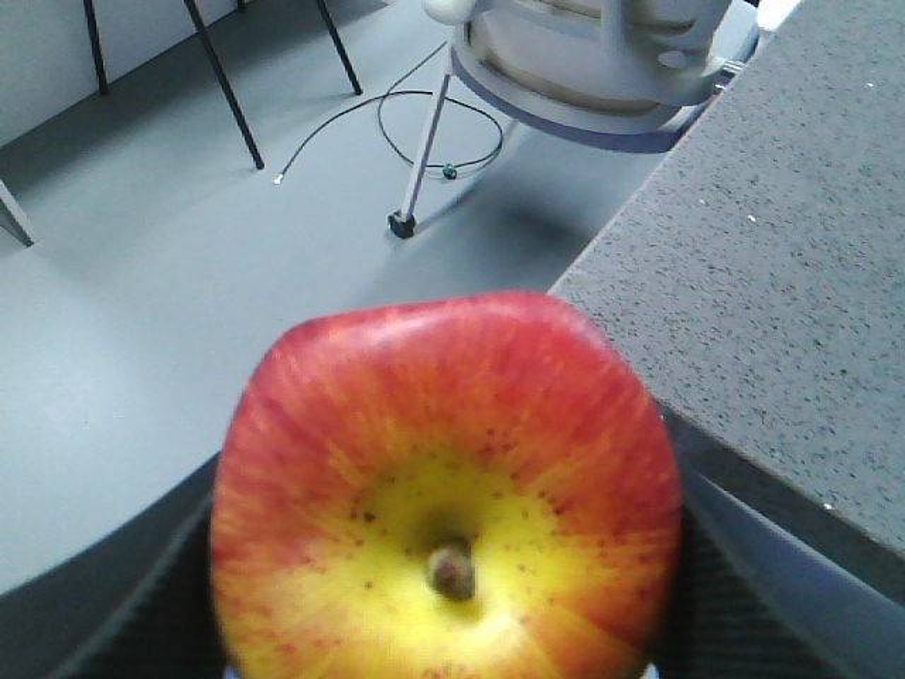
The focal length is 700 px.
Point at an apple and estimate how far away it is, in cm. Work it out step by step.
Position in the image: (450, 497)
Opposite edges: (215, 485), (678, 485)
Apparent size = 678 − 215 = 463 px
Real size ≈ 5.8 cm
Depth = focal length × real size ÷ apparent size = 700 × 5.8 ÷ 463 = 8.8 cm
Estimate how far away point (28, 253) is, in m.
1.47
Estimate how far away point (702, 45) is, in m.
0.91
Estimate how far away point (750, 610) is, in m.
0.07
